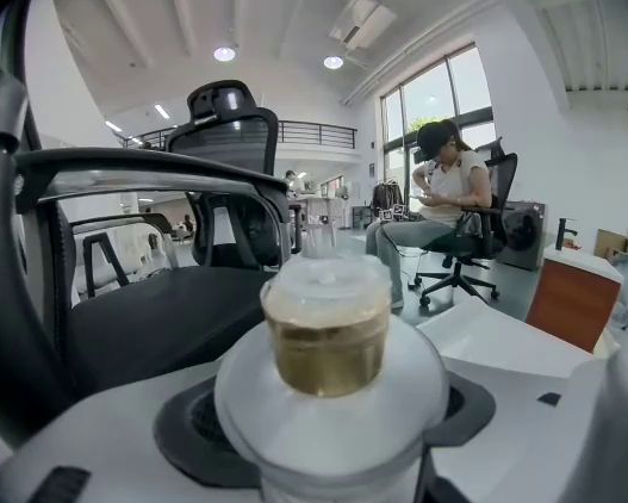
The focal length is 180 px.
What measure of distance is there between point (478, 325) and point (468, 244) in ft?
3.179

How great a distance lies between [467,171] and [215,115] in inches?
43.73

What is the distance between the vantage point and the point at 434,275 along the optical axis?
4.149 ft

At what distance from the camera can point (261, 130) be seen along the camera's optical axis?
59.2 cm

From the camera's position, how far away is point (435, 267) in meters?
1.655

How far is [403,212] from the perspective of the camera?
0.985 m

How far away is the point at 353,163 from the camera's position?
5593 mm

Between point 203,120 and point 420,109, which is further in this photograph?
point 420,109

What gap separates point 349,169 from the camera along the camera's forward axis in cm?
593.7

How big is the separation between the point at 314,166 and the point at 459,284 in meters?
5.763

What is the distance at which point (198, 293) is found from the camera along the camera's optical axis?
353 mm

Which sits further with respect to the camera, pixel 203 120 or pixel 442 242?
pixel 442 242

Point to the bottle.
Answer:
(327, 330)

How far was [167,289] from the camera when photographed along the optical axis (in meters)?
0.378

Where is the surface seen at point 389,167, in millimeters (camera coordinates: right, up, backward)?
(2106, 2460, -4697)

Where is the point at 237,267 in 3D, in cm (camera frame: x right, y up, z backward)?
(-32.0, -6.4, -73.1)

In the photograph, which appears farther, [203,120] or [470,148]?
[470,148]

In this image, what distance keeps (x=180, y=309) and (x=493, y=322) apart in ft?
1.542
